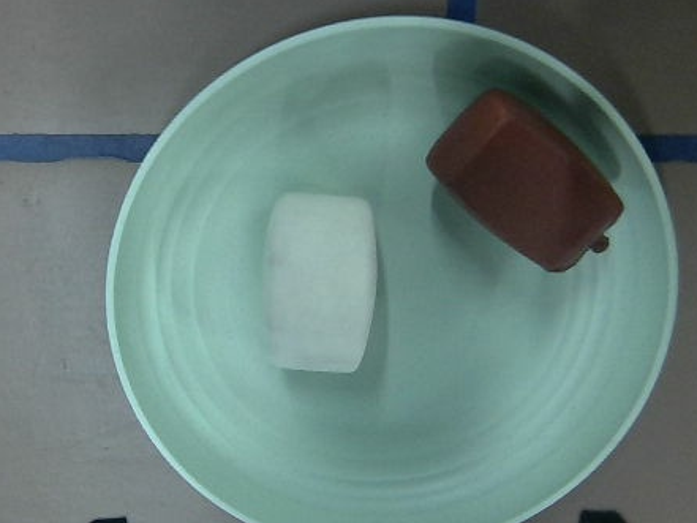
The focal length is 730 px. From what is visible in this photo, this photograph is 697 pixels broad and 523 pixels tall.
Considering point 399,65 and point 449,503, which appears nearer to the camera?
point 399,65

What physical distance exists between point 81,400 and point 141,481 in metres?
0.043

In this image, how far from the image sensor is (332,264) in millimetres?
242

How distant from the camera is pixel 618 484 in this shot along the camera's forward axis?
31.3 centimetres

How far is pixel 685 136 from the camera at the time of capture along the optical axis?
274 mm

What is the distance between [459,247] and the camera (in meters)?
0.274

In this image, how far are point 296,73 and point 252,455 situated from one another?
146 millimetres

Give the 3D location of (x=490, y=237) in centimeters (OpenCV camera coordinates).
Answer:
(5.2, -0.9, 27.4)

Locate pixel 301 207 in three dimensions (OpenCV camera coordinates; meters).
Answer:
(-0.016, -0.018, 0.248)

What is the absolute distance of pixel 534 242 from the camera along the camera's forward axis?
0.235 metres

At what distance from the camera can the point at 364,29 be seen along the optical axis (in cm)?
23.0

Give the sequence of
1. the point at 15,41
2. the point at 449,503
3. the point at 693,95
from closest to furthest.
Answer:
the point at 15,41, the point at 693,95, the point at 449,503

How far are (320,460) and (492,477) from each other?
6.8 centimetres

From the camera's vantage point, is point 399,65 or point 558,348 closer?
point 399,65

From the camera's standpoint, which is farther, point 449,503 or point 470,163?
point 449,503

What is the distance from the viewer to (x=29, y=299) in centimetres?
27.2

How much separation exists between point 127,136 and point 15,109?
0.040 meters

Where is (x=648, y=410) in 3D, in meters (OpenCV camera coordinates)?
(0.120, 0.060, 0.304)

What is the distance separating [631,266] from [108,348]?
7.73 inches

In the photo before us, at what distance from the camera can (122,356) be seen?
0.828ft

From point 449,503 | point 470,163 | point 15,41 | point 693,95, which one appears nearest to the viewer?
point 470,163

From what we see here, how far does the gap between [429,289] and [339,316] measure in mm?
48

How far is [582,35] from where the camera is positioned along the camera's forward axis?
26.1 cm
